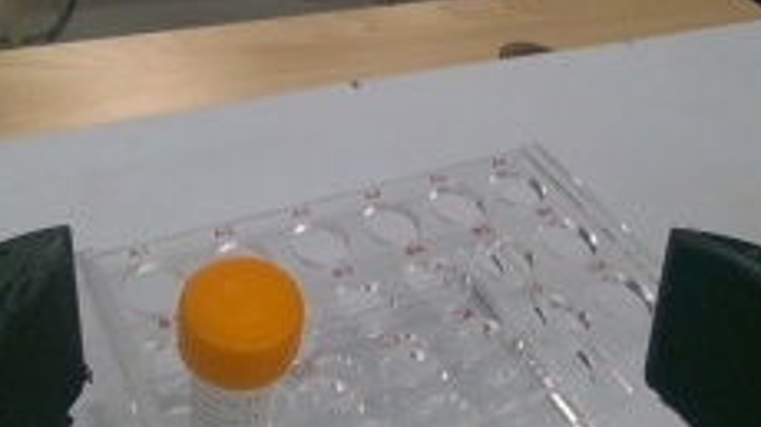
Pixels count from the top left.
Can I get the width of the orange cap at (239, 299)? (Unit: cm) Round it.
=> 2
